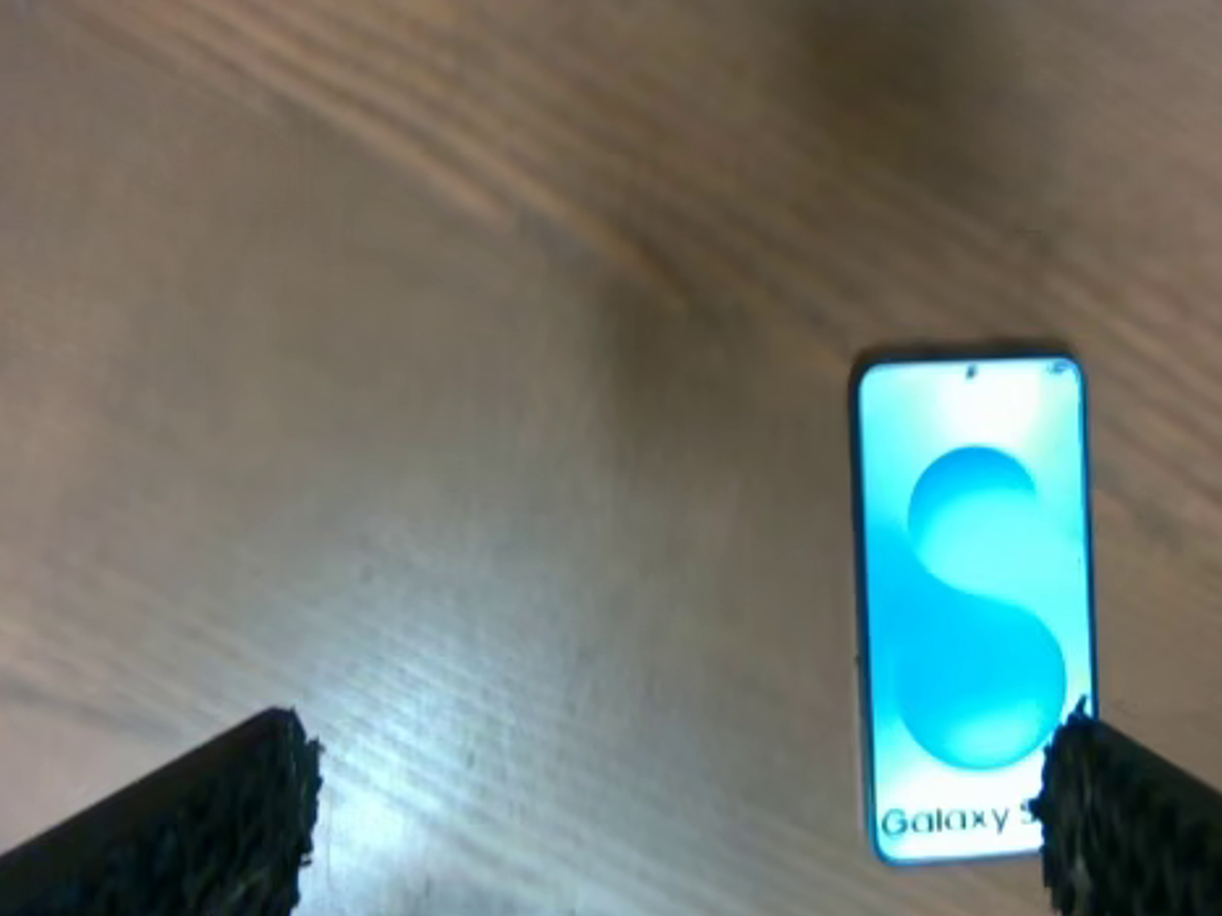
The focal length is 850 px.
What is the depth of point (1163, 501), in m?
0.278
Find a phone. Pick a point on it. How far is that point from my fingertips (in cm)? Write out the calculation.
Where the fingertips would meet: pixel (678, 760), depth ≈ 9.5 cm
Phone: pixel (969, 414), depth ≈ 26.3 cm
Ahead = object depth - fingertip depth = 26.3 - 9.5 = 16.8 cm
Right of the fingertips ≈ 8.8 cm
Down from the fingertips ≈ -4.7 cm
Total distance = √(ahead² + right² + down²) = √(16.8² + 8.8² + (-4.7)²) = 19.5 cm
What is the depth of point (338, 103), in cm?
25.4
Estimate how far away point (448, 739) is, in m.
0.257
